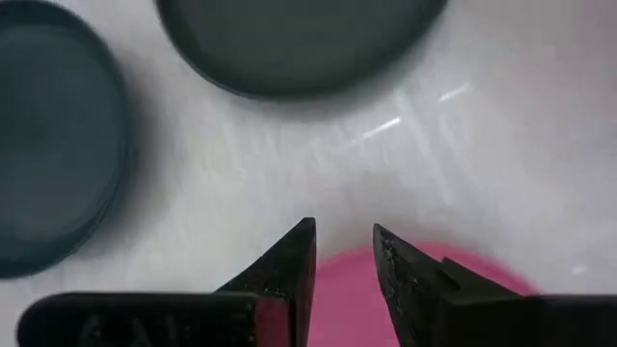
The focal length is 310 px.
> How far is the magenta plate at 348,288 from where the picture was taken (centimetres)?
18.8 cm
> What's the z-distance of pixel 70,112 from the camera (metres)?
0.238 m
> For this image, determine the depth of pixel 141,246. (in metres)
0.228 m
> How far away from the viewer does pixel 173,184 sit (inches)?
8.8 in
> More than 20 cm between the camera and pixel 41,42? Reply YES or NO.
YES
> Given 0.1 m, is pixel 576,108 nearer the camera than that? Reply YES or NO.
NO
